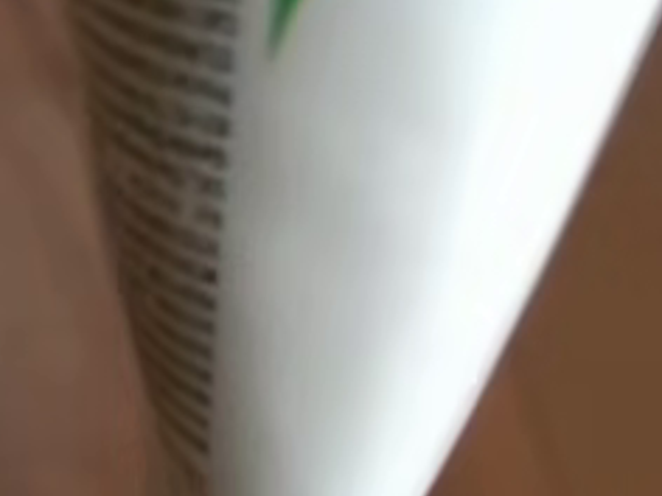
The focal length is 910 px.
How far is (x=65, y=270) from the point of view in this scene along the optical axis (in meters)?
0.242

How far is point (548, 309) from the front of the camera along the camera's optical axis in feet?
1.445

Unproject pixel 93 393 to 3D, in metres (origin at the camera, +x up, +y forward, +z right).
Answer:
(-0.040, 0.247, -0.065)

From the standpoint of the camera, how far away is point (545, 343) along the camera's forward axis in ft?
1.482

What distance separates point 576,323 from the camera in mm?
438

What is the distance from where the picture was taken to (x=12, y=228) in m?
0.230

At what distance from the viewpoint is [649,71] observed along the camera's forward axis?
357 mm

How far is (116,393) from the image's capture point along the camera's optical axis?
252mm

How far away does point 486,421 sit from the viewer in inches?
16.13

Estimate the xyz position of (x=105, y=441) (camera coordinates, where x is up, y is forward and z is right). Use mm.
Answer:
(-54, 249, -63)

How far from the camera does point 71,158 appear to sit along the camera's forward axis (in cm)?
24.5

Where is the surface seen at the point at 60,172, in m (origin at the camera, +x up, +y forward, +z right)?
(0.020, 0.242, -0.073)
